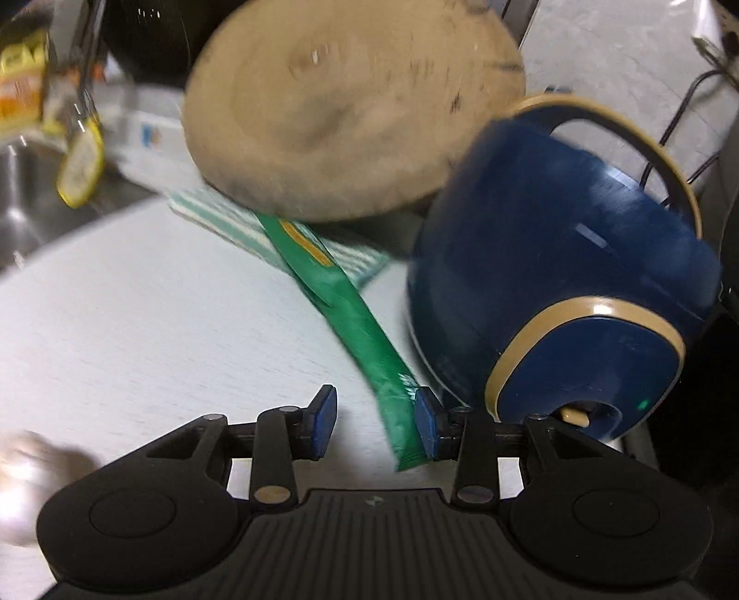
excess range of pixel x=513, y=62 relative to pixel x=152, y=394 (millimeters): 69
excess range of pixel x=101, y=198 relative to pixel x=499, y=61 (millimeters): 95
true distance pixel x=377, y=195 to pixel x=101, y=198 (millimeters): 369
